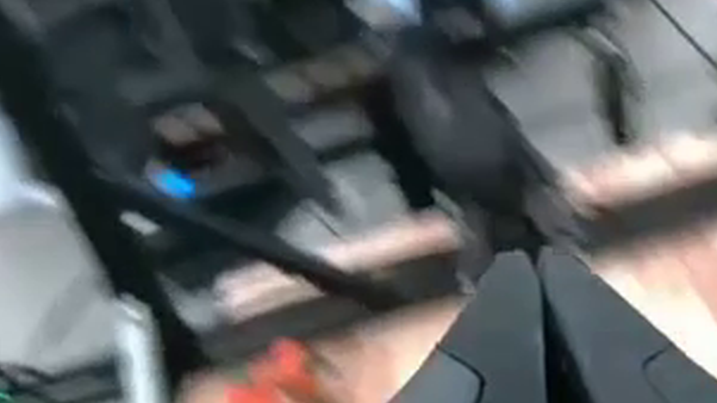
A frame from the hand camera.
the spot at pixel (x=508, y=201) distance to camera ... 71.9 cm.
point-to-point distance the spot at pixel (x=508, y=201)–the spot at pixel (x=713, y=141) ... 29.0 cm.
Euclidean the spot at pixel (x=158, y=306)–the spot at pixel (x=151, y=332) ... 2.6 cm.
